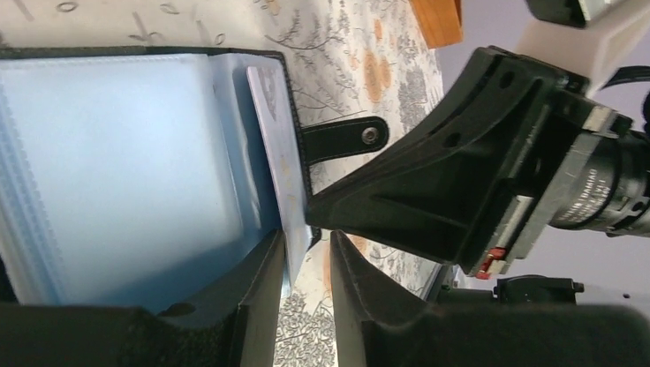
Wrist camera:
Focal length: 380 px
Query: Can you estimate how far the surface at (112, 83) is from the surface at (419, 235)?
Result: 15.3 centimetres
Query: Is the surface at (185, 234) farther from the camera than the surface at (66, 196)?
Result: Yes
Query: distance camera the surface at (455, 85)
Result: 19.4 centimetres
